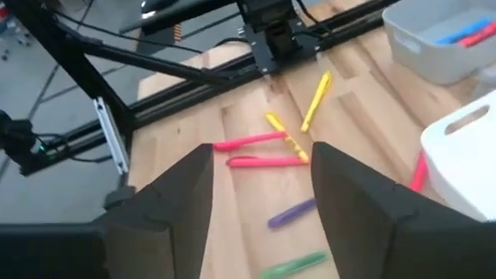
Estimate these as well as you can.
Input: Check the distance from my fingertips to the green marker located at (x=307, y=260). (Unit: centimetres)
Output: Around 32.8 centimeters, I'd say.
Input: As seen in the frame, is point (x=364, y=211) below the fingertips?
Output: Yes.
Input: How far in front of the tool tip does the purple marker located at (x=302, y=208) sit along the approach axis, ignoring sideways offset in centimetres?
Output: 25.3 centimeters ahead.
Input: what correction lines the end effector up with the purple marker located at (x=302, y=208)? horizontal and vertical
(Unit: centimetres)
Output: 7.9 centimeters to the right and 22.6 centimeters down, then it's aligned.
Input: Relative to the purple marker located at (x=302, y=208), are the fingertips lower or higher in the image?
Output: The fingertips are higher in the image.
